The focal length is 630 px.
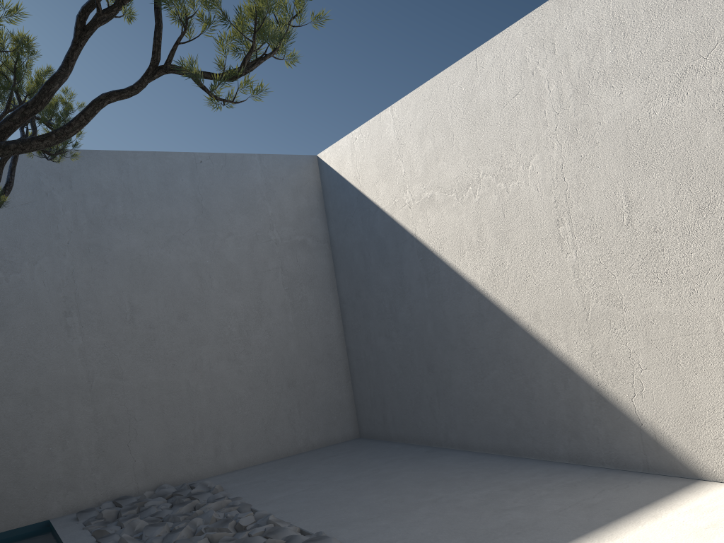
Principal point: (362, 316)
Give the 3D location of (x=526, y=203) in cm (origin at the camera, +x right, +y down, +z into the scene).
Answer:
(104, -72, 396)

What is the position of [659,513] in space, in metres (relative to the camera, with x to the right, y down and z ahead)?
(1.34, 0.89, 2.83)

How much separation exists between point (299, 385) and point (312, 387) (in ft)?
0.43

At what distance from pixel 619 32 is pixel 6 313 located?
4.38 meters

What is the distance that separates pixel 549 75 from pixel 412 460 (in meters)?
2.78

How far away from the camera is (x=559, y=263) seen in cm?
380

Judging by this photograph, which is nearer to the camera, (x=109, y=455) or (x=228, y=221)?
(x=109, y=455)

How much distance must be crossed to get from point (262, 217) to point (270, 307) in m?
0.83

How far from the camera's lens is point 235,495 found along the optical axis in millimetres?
4402

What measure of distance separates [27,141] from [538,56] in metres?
3.16

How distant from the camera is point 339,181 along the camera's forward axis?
5761mm

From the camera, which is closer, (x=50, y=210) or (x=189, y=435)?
(x=50, y=210)

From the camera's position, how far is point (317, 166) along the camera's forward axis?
6.04m

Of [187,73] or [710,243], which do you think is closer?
[187,73]

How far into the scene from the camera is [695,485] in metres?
3.14

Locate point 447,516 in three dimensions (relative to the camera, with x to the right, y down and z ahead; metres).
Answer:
(0.44, 1.04, 3.24)

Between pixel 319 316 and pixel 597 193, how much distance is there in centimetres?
301

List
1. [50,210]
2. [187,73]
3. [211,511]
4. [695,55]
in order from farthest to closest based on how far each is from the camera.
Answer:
[50,210]
[211,511]
[695,55]
[187,73]

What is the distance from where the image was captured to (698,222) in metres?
3.07

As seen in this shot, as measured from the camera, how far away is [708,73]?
2946 mm

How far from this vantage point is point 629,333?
11.3ft

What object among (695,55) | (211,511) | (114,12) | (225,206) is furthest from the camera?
(225,206)

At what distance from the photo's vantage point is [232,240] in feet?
18.1
